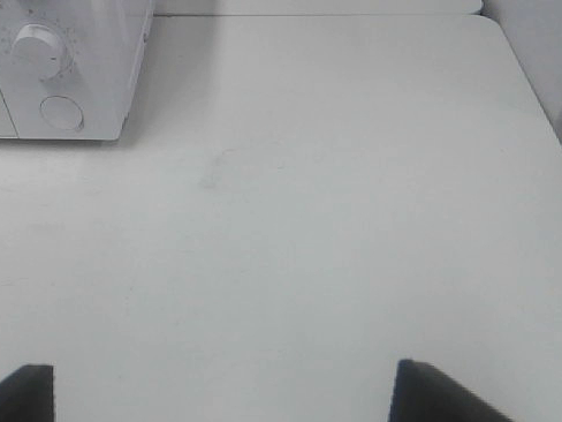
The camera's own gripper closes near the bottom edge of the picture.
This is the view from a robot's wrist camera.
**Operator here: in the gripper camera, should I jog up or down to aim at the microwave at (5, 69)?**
up

